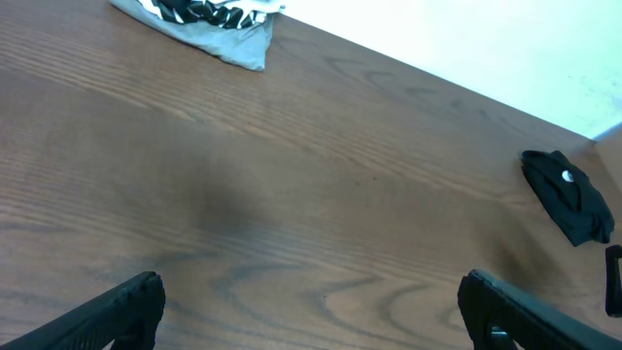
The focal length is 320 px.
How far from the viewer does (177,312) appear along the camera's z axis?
319 mm

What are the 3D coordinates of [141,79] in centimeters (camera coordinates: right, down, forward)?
(-24.4, -13.7, 44.6)

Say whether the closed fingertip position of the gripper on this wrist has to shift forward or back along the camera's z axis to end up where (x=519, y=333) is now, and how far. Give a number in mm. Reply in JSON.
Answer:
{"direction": "back", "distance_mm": 25}

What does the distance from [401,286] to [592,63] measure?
0.743 meters

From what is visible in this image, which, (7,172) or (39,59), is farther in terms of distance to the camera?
(39,59)

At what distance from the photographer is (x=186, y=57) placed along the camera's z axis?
499mm

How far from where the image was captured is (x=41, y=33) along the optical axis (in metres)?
0.421

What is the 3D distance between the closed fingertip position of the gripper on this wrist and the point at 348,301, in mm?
328

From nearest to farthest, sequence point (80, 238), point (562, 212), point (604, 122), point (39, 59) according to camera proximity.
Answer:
point (80, 238) < point (39, 59) < point (562, 212) < point (604, 122)

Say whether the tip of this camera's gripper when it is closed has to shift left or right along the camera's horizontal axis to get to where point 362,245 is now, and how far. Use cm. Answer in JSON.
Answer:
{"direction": "right", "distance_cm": 7.0}

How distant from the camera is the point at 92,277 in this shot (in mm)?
306

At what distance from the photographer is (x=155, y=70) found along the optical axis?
18.21 inches

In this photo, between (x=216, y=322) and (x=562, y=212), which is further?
(x=562, y=212)

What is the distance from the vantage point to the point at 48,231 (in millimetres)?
310

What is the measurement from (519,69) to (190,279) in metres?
0.842

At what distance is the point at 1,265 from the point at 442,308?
50.4cm

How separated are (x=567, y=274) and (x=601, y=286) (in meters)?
0.088

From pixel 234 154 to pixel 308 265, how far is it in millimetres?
183

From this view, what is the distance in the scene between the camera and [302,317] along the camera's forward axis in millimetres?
364

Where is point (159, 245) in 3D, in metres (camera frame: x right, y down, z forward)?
(-0.168, 0.077, 0.344)

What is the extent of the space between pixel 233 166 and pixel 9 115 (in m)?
0.254

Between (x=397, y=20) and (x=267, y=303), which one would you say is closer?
(x=267, y=303)

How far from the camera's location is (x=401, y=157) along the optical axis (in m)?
0.574

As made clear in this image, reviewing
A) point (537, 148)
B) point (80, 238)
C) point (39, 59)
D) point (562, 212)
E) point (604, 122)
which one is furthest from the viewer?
point (604, 122)

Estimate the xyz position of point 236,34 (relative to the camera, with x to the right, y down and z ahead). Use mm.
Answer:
(-124, -228, 508)

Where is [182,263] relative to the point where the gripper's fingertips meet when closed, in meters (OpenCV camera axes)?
(-0.142, 0.063, 0.249)

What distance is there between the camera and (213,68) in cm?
51.0
